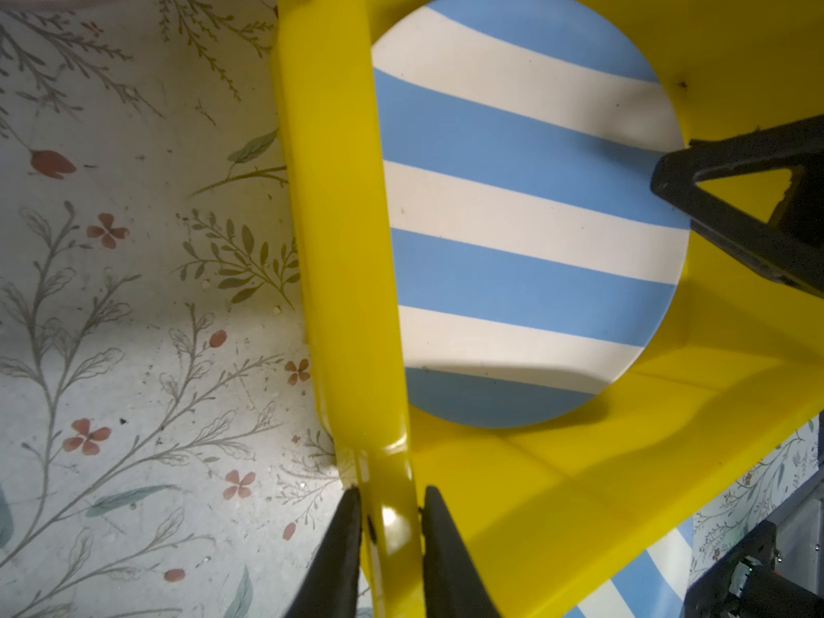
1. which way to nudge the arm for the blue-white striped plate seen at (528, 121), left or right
right
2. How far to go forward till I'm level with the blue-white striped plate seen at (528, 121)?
12.9 cm
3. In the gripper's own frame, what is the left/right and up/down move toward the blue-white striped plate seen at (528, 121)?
7.1 cm to the right / 8.8 cm up
